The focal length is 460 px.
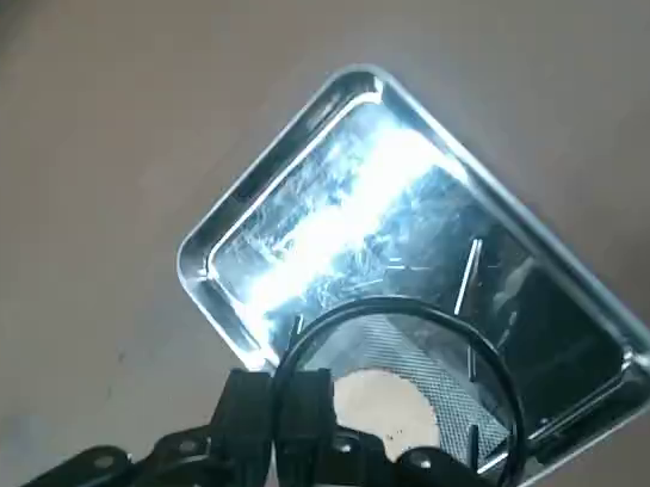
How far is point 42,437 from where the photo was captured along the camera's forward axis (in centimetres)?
41.4

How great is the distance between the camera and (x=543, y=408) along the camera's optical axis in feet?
0.937

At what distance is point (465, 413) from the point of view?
0.297 m

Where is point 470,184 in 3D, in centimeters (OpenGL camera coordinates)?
(9.0, 3.7, -29.0)

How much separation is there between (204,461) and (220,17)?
32.3cm

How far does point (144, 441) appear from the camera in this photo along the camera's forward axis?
37.9cm

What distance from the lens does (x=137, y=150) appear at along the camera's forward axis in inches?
14.33

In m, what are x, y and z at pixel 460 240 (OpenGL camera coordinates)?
(0.086, 0.002, -0.295)

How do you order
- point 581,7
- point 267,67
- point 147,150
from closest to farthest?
point 581,7 → point 267,67 → point 147,150

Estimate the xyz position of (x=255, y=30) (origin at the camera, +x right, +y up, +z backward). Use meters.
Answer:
(-0.050, 0.152, -0.328)

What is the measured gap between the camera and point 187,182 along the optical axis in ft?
1.156

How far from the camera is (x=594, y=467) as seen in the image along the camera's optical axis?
0.280 meters

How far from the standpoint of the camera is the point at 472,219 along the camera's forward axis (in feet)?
0.957

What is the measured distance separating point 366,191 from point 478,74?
3.90 inches

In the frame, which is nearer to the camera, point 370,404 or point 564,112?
point 564,112

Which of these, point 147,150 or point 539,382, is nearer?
point 539,382

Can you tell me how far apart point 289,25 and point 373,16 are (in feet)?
0.196

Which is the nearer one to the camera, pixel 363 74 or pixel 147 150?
pixel 363 74

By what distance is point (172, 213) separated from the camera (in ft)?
1.174

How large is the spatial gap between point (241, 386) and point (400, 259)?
194mm

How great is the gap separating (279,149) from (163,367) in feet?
0.656

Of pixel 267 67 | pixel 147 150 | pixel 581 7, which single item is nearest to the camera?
pixel 581 7

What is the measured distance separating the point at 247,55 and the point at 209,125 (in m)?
0.058
